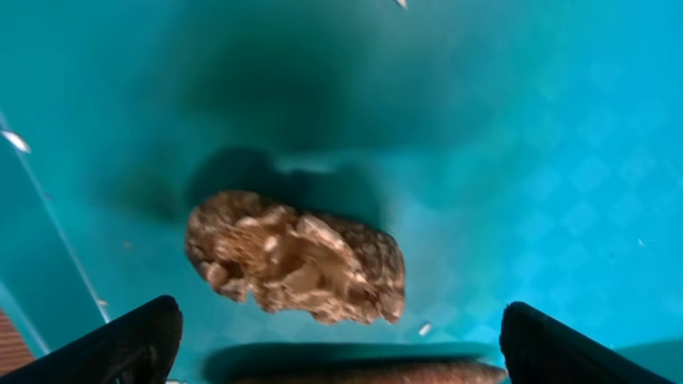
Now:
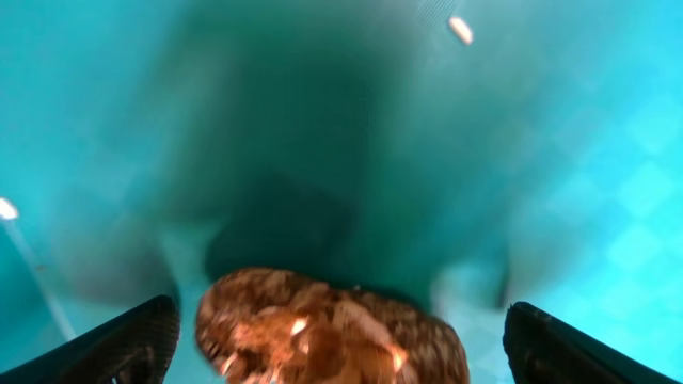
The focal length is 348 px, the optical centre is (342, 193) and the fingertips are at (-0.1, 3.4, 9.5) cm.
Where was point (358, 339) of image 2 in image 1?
[317, 246]
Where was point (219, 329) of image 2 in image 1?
[204, 238]
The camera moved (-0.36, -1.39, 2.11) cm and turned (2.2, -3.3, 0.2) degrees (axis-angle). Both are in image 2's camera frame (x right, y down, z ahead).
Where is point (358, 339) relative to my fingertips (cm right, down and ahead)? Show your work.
Match in image 1: (317, 246)
Lens distortion: small
Without the rotation = (317, 246) rotated by (-2.2, 3.3, -0.2) degrees = (337, 260)
Disparity in y = 260 - 339 = -79 px
Pixels from centre = 260 - 193 = 67 px
Depth = (focal length × move down - pixels from centre × move ahead) / disparity = (348 × (-1.39) - 67 × 2.11) / (-79) = (-483.72 - 141.37) / (-79) = -625.09 / (-79) = 7.9 cm
Right of the camera = (x - centre x) × depth / focal length = (358 - 342) × 7.9 / 348 = 0.4 cm
Down from the camera = (y - centre y) × depth / focal length = (339 - 193) × 7.9 / 348 = 3.3 cm
From the fingertips = (right, down, depth) - fingertips = (0.4, 3.3, 7.9) - (-0.1, 3.4, 9.5) = (0.5, -0.1, -1.6) cm
Is that point where the fingertips would close? yes
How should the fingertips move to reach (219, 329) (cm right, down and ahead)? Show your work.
Match in image 1: (204, 238)
Lens distortion: small
Without the rotation = (204, 238) rotated by (-2.2, 3.3, -0.2) degrees = (226, 251)
Disparity in y = 251 - 329 = -78 px
Pixels from centre = 251 - 193 = 58 px
Depth = (focal length × move down - pixels from centre × move ahead) / disparity = (348 × (-1.39) - 58 × 2.11) / (-78) = (-483.72 - 122.38) / (-78) = -606.1 / (-78) = 7.8 cm
Right of the camera = (x - centre x) × depth / focal length = (219 - 342) × 7.8 / 348 = -2.8 cm
Down from the camera = (y - centre y) × depth / focal length = (329 - 193) × 7.8 / 348 = 3.0 cm
From the fingertips = (right, down, depth) - fingertips = (-2.8, 3.0, 7.8) - (-0.1, 3.4, 9.5) = (-2.7, -0.4, -1.7) cm
Is that point where the fingertips would close? maybe
